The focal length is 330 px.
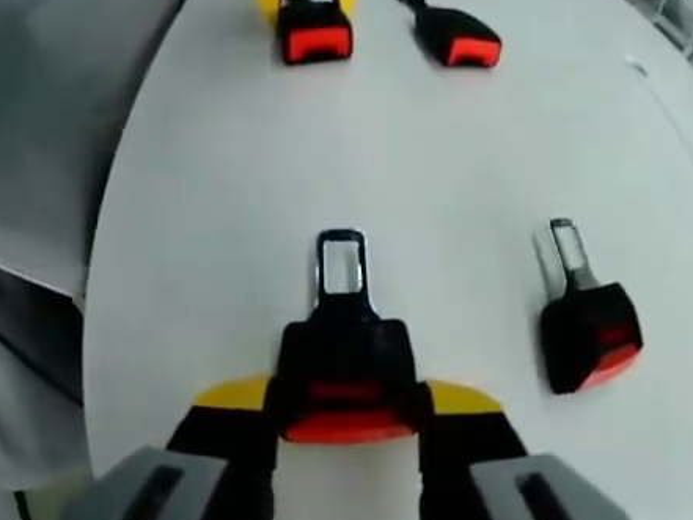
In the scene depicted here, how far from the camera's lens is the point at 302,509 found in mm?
108

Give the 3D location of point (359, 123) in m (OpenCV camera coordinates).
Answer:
(0.008, -0.080, 0.184)

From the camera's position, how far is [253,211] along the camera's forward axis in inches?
6.27

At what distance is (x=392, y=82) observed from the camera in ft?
0.661

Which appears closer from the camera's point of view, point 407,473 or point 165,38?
point 407,473

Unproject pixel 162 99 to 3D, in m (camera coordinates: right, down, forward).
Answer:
(-0.132, -0.114, 0.193)

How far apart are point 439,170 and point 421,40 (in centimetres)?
14.3

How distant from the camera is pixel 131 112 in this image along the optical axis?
0.618 ft

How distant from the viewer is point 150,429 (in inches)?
4.57

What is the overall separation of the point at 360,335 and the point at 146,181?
0.483 ft

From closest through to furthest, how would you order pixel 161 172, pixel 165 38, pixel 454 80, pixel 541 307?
pixel 541 307
pixel 161 172
pixel 454 80
pixel 165 38

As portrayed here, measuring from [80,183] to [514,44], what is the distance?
380 mm

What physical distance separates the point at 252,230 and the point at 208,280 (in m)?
0.032

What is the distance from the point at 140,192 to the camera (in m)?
0.162

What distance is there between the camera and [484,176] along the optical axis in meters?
0.173

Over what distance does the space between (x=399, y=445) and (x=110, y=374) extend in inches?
5.33

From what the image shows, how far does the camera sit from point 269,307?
0.142 meters

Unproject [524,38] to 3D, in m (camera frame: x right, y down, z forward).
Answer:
(0.186, -0.223, 0.250)

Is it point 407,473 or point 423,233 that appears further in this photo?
point 423,233

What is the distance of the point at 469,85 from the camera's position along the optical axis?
0.206 meters

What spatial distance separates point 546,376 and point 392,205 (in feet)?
0.379

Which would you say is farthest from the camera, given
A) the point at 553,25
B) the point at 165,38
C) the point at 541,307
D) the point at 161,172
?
the point at 553,25

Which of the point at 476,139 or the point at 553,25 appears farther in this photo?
the point at 553,25
